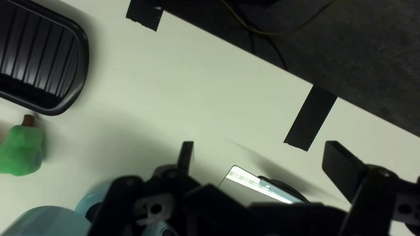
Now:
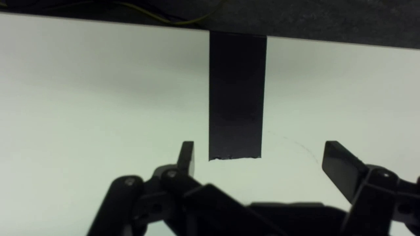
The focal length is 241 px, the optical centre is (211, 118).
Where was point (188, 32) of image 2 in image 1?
[303, 81]
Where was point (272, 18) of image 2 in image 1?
[326, 54]
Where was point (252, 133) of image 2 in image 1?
[309, 137]
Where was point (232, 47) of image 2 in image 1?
[319, 95]
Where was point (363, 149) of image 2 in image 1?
hidden
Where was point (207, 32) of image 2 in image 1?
[312, 84]
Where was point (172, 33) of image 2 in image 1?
[297, 79]
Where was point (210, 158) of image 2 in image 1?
[284, 141]
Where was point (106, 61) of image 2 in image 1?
[263, 80]
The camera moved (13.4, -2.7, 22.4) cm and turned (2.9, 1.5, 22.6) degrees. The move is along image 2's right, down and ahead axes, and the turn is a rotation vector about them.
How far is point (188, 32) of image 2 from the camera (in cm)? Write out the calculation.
Match in image 1: (303, 81)
Lens distortion: small
With the camera's turn undone = (303, 81) rotated by (-2.9, -1.5, -22.6) degrees = (277, 63)
Parallax in x = 277 - 188 = 89 px
Pixels from centre = 277 - 211 = 66 px
Depth = (focal length * move right - pixels from centre * move ahead) / parallax = (241 * 13.4 - 66 * 22.4) / 89 = (3229.4 - 1478.4) / 89 = 1751 / 89 = 19.7 cm
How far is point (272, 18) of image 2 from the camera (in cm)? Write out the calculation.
Match in image 1: (326, 54)
Lens distortion: small
With the camera's turn undone = (326, 54) rotated by (-2.9, -1.5, -22.6) degrees = (287, 30)
Parallax in x = 287 - 272 = 15 px
Pixels from centre = 287 - 211 = 76 px
Depth = (focal length * move right - pixels from centre * move ahead) / parallax = (241 * 13.4 - 76 * 22.4) / 15 = (3229.4 - 1702.4) / 15 = 1527 / 15 = 101.8 cm
